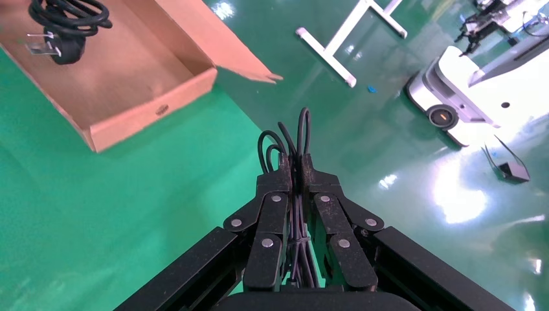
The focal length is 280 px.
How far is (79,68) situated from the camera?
1.156 feet

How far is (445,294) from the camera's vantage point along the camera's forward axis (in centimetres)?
7.2

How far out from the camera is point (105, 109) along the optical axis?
34.3 cm

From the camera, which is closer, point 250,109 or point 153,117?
point 153,117

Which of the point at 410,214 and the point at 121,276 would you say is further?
the point at 410,214

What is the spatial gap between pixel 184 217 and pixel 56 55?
230 mm

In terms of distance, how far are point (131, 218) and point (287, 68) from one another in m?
0.372

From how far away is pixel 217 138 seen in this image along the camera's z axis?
1.280ft

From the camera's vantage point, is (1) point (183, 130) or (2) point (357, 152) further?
(2) point (357, 152)

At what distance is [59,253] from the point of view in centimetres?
26.6

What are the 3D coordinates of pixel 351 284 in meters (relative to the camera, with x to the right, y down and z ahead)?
(0.019, 0.033, 0.073)

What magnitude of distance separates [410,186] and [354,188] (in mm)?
136

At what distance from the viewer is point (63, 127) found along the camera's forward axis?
1.046 ft

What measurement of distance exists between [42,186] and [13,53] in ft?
0.566

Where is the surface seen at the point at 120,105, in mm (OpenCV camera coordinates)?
(-196, -66, 353)

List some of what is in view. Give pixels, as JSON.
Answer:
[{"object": "white wheeled machine", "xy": [452, 98]}]

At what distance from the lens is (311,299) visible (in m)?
0.065

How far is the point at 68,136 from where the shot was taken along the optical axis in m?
0.317
